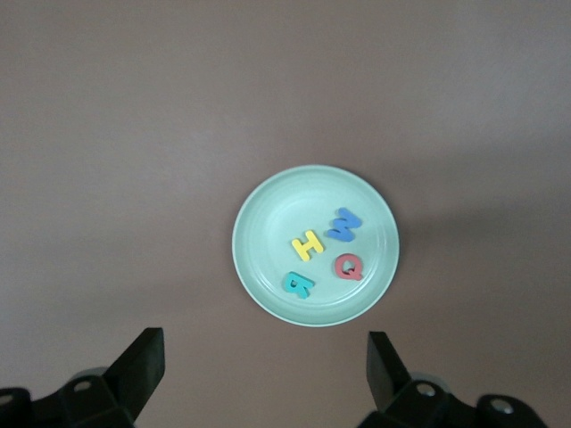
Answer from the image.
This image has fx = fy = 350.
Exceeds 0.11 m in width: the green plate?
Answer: yes
